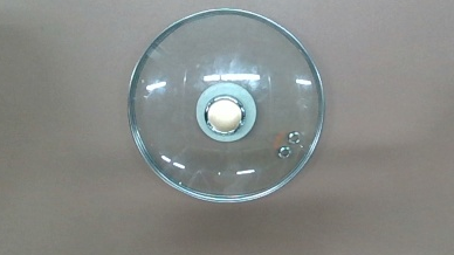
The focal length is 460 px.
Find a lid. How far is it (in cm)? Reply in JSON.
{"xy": [226, 94], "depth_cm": 53.3}
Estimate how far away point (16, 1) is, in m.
0.535
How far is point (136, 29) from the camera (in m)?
0.545
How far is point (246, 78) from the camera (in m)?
0.553
